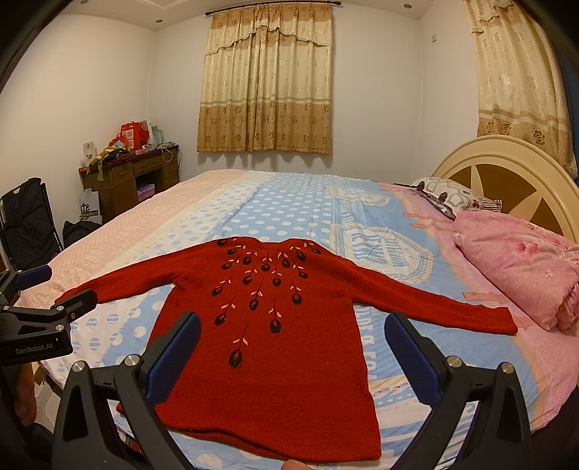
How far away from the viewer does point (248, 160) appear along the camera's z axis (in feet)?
7.75

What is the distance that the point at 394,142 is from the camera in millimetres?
2016

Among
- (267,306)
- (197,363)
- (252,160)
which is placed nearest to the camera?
(197,363)

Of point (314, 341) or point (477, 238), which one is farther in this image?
point (477, 238)

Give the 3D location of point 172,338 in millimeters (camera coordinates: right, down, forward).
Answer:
(-53, 39, 82)

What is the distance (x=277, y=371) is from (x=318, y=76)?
247.4 centimetres

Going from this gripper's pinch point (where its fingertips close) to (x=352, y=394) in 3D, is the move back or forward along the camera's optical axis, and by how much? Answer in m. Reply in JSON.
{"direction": "forward", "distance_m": 0.114}

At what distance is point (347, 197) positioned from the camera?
1.05 metres

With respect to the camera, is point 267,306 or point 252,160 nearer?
point 267,306

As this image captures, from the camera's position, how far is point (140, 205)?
898 millimetres

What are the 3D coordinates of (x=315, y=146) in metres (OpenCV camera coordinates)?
(0.243, -1.079, 2.145)

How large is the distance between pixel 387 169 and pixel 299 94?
48.86 inches

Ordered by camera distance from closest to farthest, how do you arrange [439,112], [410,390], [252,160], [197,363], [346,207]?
[410,390] → [197,363] → [346,207] → [439,112] → [252,160]

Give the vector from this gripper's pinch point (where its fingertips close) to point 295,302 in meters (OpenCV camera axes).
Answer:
(0.005, 0.065, 0.287)

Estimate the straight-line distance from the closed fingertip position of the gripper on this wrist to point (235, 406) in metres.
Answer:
0.22

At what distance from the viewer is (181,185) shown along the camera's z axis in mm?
1189

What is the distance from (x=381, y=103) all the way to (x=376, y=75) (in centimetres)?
34.4

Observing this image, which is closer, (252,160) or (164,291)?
(164,291)

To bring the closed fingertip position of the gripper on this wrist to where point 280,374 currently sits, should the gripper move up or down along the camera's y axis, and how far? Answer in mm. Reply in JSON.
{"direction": "down", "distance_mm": 143}

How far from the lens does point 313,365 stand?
0.967 ft

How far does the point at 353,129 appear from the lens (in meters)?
2.04

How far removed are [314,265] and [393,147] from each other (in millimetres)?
2173

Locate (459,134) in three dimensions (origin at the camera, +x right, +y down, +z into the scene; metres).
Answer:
(1.276, -0.879, 1.167)

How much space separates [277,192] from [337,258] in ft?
1.98

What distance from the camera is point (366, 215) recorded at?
0.85 metres

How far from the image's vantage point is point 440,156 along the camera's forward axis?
4.928ft

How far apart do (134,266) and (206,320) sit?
0.970 ft
